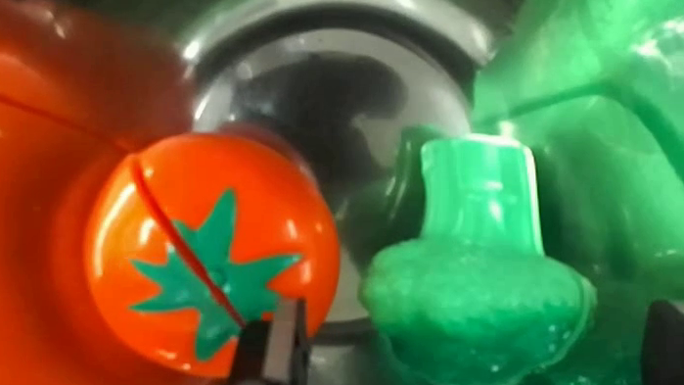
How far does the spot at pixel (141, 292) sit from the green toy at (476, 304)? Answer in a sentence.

A string stretched from the green toy at (476, 304) to the spot at pixel (141, 292) would measure 7.3 centimeters.

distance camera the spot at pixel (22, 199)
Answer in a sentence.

The spot at pixel (22, 199) appears at a camera distance of 15.4 centimeters.

